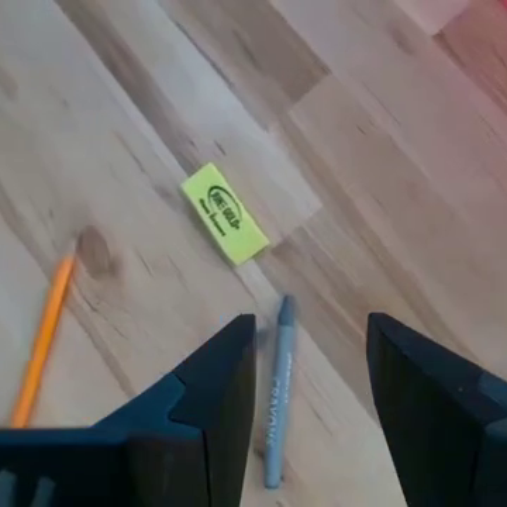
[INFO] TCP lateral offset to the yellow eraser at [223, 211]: 3.5 centimetres left
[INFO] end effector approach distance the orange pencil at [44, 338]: 11.4 centimetres
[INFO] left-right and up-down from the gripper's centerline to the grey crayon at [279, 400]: 0.7 centimetres left, then 8.3 centimetres down
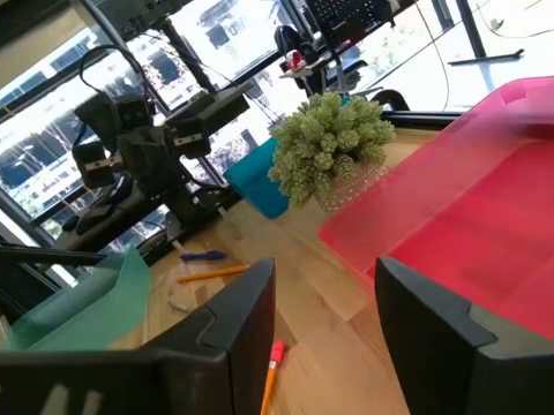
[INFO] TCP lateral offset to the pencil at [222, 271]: 11.1 centimetres left
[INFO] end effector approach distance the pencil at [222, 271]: 36.6 centimetres
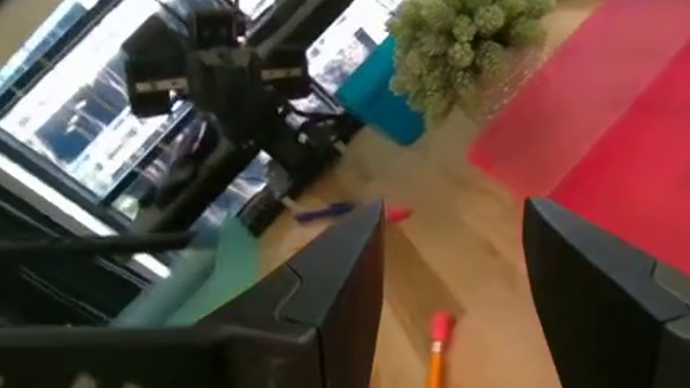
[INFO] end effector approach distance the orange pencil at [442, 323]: 17.9 centimetres
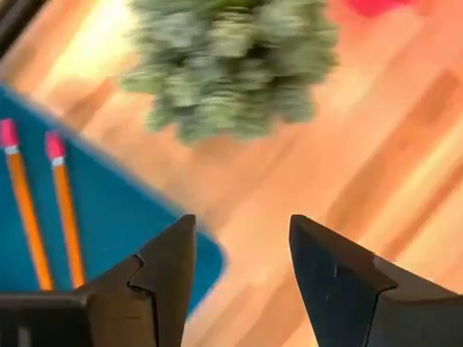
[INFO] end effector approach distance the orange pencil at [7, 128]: 17.5 centimetres
